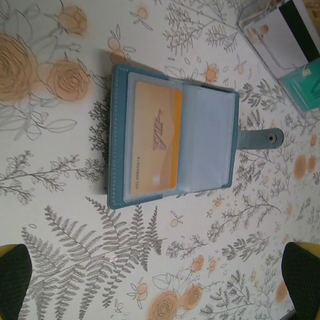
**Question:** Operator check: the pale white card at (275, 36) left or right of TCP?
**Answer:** right

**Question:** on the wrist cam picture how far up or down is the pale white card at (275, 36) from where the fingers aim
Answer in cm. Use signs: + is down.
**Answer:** -7.1

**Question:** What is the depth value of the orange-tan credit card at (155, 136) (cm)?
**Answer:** 21.0

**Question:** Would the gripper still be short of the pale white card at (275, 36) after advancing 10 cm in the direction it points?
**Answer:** yes

